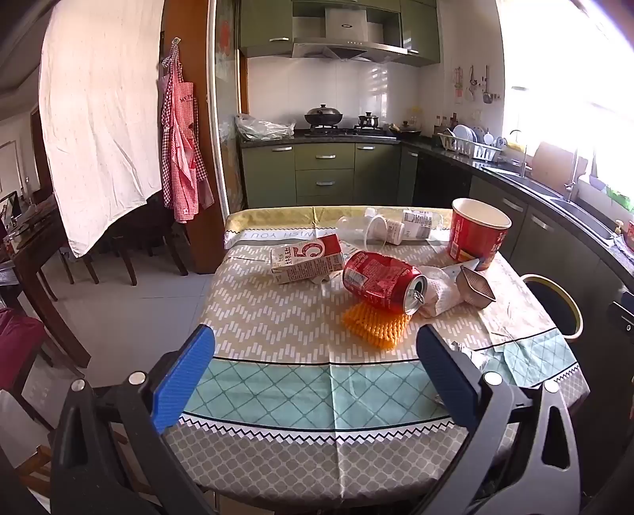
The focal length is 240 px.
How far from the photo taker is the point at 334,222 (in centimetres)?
57.3

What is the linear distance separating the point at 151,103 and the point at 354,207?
45.90 inches

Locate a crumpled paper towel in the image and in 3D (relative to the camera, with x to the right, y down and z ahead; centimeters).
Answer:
(438, 291), at (17.5, 4.6, 31.2)

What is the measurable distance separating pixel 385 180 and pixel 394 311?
185.0 cm

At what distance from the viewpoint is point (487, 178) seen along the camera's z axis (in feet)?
2.969

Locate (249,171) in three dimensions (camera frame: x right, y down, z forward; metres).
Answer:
(-0.506, -0.686, 1.763)

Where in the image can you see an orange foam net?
(375, 327)

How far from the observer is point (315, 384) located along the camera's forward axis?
0.245m

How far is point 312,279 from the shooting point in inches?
15.44

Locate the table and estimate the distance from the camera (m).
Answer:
(277, 448), 0.182 m

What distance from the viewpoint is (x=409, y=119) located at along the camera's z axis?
2.079 meters

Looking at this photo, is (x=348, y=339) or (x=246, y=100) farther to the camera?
(x=246, y=100)

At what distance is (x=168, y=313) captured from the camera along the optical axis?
127.0cm

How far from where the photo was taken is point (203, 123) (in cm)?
104.7

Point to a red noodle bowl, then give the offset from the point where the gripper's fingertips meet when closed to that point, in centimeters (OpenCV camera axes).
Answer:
(478,234), offset (29.4, -8.0, 23.5)

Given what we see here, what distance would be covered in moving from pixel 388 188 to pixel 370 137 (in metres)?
0.464

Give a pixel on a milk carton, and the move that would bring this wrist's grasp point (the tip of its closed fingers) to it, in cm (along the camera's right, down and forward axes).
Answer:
(307,258), offset (-1.0, -3.6, 24.1)

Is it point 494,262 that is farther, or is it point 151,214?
point 151,214

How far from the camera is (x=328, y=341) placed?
297 millimetres

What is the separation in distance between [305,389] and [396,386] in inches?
3.98

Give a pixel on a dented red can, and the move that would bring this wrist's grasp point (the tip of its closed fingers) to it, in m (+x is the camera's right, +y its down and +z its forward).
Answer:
(379, 286), offset (0.082, 0.000, 0.171)

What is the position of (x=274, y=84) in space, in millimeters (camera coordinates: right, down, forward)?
(-376, -1620, 1812)

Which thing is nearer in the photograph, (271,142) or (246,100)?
(271,142)
